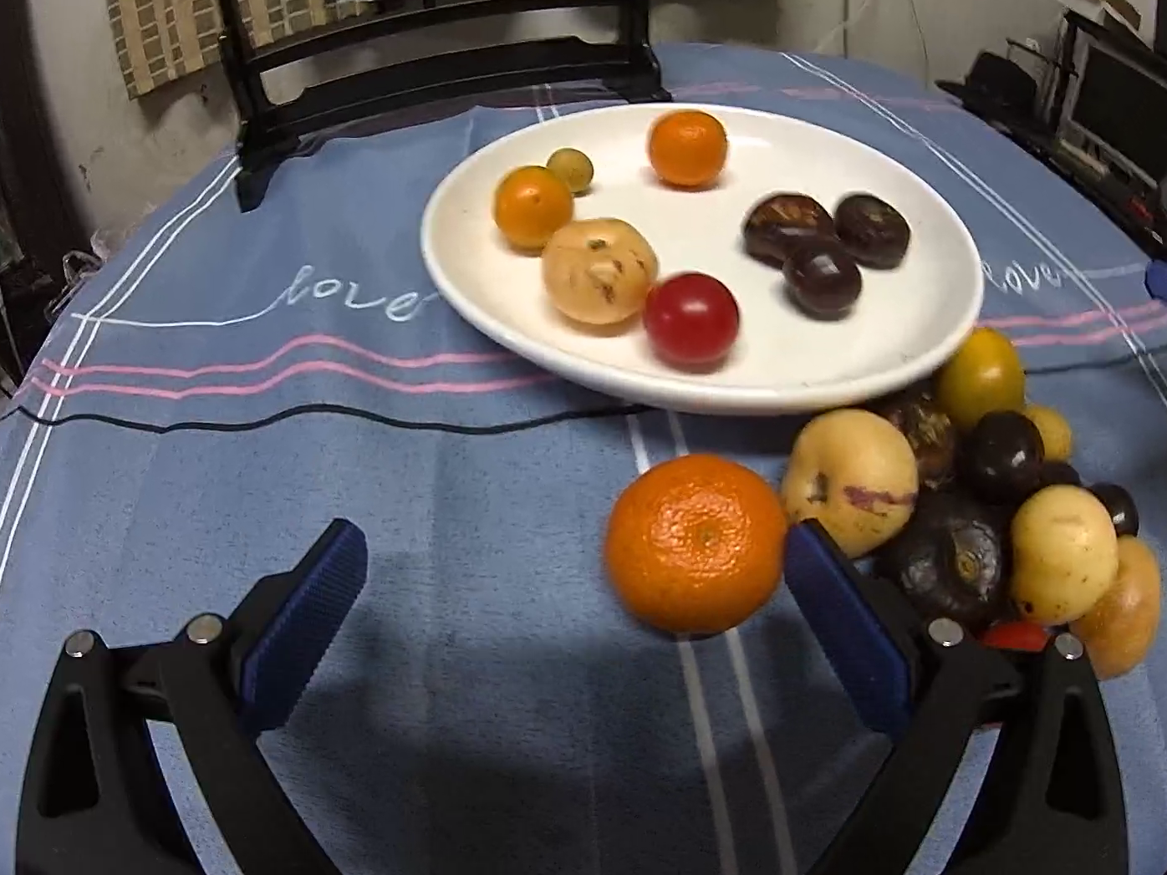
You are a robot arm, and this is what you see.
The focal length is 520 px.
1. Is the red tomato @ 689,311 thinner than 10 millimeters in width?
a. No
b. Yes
a
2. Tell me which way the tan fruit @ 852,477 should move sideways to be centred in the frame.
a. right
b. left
b
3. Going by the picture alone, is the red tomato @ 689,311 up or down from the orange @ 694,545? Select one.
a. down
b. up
b
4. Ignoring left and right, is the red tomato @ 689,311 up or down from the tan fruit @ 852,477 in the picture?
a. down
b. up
b
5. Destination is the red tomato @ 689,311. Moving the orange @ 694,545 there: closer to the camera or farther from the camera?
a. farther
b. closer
a
